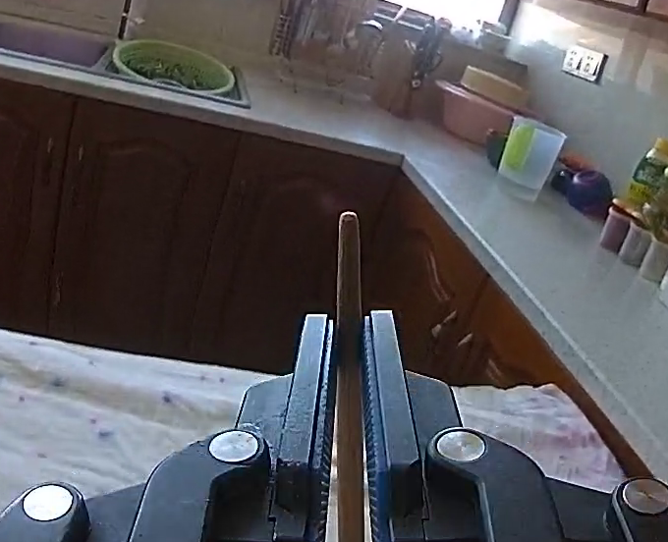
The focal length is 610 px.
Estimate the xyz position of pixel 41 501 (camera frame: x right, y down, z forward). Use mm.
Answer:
(-35, 30, 65)

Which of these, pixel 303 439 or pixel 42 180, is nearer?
pixel 303 439

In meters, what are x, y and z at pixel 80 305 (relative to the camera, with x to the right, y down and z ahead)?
(-0.591, 0.096, 1.336)

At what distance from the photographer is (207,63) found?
1.400m

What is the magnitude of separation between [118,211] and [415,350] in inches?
26.71

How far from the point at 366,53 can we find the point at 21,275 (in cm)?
104.4

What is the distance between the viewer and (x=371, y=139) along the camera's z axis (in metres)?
1.339

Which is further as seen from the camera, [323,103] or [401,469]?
[323,103]

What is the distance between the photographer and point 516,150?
1.210 metres

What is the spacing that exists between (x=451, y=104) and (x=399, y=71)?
17.6 centimetres

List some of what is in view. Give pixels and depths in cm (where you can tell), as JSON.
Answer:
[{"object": "wooden chopstick", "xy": [346, 472]}, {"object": "green colander", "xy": [175, 65], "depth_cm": 133.6}]

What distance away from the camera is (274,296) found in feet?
4.657

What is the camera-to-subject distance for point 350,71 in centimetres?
156.8

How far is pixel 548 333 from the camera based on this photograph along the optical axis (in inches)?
30.15

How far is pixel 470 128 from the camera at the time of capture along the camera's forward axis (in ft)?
5.251

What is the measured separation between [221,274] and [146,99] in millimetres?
431

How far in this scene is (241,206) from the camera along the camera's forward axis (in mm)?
1292

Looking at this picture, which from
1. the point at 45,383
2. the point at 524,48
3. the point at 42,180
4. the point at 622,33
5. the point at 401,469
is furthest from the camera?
the point at 524,48
